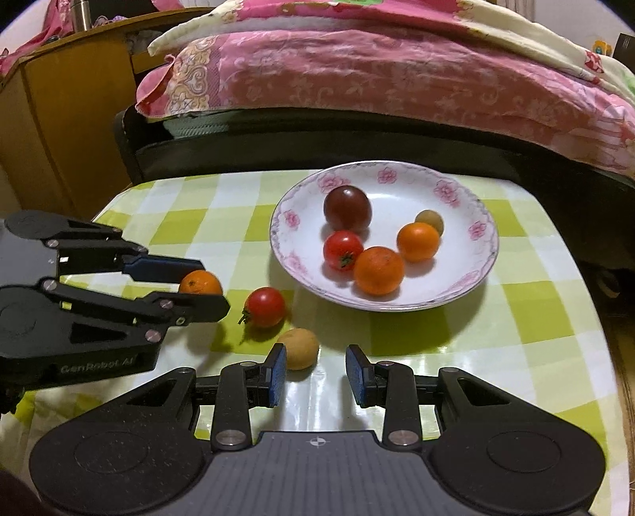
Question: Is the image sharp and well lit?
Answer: Yes, the scene is bright and mostly in clear focus.

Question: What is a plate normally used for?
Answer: Holding or serving food

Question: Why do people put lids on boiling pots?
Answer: A lid traps heat so the water boils faster.

Question: The flowered white plate located at (472, 238): more than 100mm from the lens or not?
Answer: yes

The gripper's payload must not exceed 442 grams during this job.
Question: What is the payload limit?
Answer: 442 grams

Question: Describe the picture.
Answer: Black robot grippers reach over a checked tablecloth with small fruits and tomatoes on and around a flowered plate, with a bed behind.

